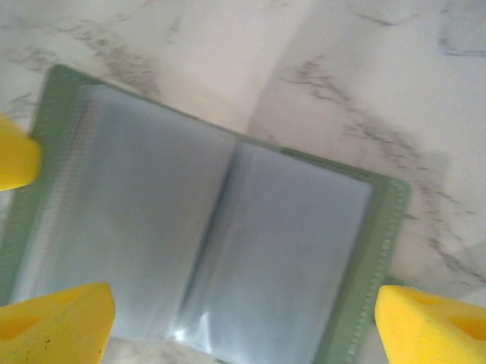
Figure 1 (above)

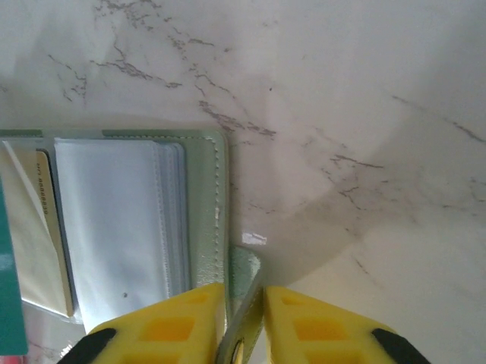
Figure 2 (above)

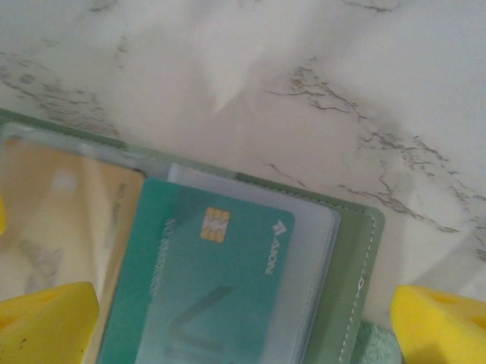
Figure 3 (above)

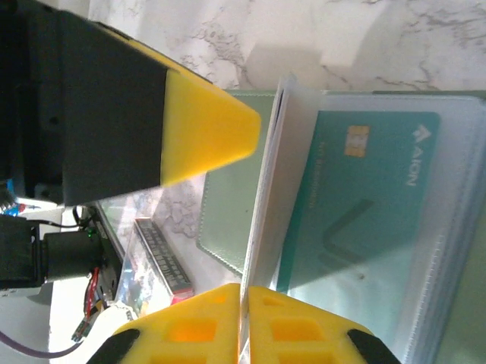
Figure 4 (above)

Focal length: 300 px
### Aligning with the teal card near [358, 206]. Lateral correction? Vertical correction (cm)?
4.0 centimeters to the right / 2.1 centimeters up

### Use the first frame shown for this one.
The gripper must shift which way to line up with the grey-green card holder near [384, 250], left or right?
right

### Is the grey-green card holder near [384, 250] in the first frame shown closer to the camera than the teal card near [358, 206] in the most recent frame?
no

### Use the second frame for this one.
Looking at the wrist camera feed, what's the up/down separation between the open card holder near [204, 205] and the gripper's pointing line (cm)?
2.0 centimeters up

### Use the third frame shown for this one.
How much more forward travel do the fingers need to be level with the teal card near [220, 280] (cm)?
1.0 centimeters

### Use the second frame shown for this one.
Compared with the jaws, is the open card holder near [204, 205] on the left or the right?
left

